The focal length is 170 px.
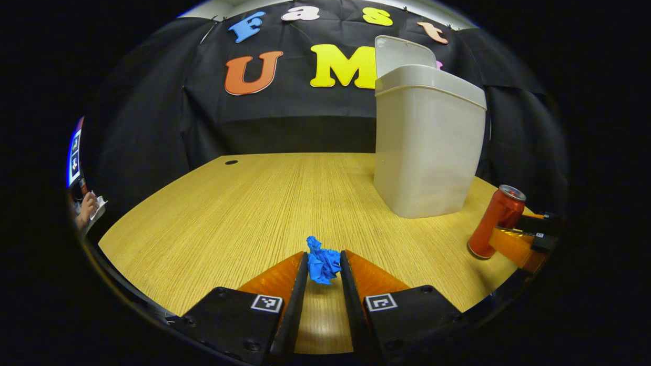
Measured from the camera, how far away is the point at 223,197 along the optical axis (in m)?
0.311

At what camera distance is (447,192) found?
9.30 inches

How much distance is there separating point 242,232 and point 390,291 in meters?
0.216

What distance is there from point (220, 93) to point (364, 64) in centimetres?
67.2

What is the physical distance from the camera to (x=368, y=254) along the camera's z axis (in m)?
0.188

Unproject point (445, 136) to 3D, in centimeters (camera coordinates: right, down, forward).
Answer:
(17.4, -7.7, 19.1)

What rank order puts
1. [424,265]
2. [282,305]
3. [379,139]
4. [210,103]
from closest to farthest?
[282,305] < [424,265] < [379,139] < [210,103]

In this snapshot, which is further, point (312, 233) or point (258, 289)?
point (312, 233)

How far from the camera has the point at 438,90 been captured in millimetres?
157

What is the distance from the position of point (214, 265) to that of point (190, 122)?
0.821m

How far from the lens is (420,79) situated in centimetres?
15.8

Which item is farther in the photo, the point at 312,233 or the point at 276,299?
the point at 312,233

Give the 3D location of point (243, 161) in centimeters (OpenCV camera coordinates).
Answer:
(-30.7, -9.2, 57.4)

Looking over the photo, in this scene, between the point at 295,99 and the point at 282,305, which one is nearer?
the point at 282,305

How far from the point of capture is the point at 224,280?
13.2 cm

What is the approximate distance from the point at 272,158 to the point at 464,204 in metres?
0.635

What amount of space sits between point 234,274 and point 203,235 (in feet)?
0.334

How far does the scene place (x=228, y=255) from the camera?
170 mm

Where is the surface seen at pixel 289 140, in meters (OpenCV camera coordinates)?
(-0.149, -0.202, 0.664)

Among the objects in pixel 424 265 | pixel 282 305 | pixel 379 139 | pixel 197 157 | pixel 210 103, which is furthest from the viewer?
pixel 197 157

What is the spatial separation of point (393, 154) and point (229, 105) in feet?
2.362

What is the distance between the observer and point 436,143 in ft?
0.652

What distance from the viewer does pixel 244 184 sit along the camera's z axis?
37.9 cm
